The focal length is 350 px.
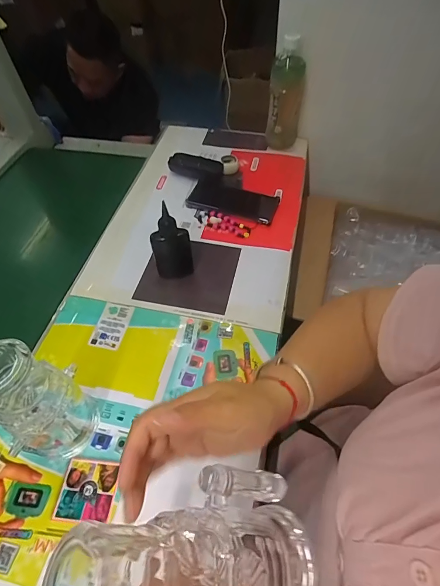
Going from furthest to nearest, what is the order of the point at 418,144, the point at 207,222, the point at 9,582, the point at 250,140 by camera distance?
the point at 250,140, the point at 418,144, the point at 207,222, the point at 9,582

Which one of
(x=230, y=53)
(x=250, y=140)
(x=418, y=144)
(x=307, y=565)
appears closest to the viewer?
(x=307, y=565)

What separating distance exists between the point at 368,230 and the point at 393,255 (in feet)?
0.267

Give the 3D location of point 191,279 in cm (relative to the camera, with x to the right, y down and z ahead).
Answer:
(-4.6, -2.2, 57.6)

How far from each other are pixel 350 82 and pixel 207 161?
31.3 centimetres

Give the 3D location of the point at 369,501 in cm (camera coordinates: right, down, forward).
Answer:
(11.5, 16.0, 27.0)

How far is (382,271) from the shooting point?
2.684 feet

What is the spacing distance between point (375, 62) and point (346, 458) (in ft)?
2.135

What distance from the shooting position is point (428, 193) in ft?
2.731

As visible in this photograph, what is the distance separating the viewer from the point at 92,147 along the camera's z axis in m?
0.928

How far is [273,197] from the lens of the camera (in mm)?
680

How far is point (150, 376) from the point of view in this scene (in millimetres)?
467

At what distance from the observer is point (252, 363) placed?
48.0cm

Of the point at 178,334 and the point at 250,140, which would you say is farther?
the point at 250,140

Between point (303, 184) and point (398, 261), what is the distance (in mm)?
300

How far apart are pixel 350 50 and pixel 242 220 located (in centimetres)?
31.1

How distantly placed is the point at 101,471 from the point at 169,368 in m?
0.142

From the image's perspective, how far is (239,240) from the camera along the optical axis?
61.3 cm

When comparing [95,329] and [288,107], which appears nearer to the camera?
[95,329]

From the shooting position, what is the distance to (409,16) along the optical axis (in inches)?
19.84

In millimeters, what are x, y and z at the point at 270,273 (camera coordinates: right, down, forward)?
(83, -31, 574)

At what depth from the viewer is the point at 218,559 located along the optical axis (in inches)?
8.14

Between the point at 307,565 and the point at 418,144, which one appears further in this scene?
the point at 418,144
